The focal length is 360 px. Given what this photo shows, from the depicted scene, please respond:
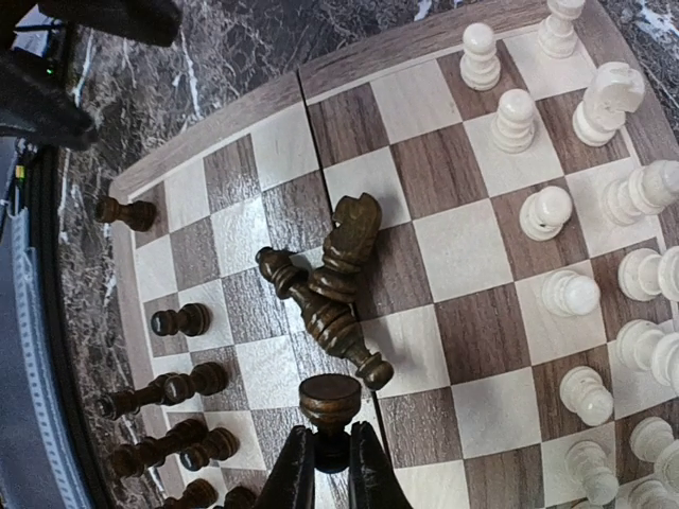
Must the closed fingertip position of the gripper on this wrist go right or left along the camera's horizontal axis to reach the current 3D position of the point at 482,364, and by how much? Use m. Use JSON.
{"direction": "right", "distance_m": 0.053}

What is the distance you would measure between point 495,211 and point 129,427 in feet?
0.89

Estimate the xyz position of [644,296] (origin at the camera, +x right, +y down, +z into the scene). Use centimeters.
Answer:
(10.2, 1.3, 8.7)

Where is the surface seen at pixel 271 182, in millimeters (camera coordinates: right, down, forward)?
(-25, -31, 152)

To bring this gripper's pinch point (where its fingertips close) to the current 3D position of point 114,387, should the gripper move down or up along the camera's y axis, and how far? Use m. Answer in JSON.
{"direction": "down", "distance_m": 0.047}

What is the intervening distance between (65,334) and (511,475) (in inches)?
13.32

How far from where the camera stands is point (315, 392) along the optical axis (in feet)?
0.28

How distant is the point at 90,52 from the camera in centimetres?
28.4

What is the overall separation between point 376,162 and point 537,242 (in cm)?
6.6

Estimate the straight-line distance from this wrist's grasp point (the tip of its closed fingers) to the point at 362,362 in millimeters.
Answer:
31

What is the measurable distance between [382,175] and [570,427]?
119 millimetres

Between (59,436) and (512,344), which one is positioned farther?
(59,436)

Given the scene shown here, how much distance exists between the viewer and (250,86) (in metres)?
0.19

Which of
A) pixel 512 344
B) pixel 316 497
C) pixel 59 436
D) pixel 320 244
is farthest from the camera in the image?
pixel 59 436

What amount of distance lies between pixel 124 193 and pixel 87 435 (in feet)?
0.73

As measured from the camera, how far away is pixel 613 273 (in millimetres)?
100

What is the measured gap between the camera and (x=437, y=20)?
12.8 cm

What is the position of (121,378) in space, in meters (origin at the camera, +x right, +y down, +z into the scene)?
(-0.151, 0.089, 0.224)

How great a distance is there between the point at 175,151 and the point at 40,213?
24.1 cm

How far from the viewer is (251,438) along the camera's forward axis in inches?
5.89

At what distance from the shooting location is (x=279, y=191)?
15.0cm

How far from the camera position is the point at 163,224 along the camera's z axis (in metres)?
0.18

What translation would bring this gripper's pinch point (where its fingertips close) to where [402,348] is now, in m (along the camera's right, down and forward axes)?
(0.026, -0.018, 0.034)

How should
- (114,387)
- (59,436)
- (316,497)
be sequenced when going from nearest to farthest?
1. (316,497)
2. (114,387)
3. (59,436)

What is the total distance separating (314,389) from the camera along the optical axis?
86 mm

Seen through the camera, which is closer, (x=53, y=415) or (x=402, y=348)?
(x=402, y=348)

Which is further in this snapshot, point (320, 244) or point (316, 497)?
point (320, 244)
